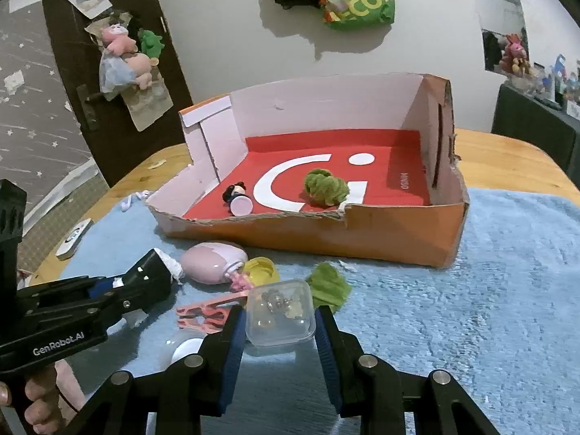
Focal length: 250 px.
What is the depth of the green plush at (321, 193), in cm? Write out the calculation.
Physical size ≈ 3.2 cm
Endpoints: (315, 205), (333, 175)
Apparent size = √((333 − 315)² + (205 − 175)²) = 35 px
Depth = focal length × physical size ÷ apparent size = 250 × 3.2 ÷ 35 = 22.9 cm
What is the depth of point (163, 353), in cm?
15.6
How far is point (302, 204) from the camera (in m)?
0.237
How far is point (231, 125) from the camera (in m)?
0.339
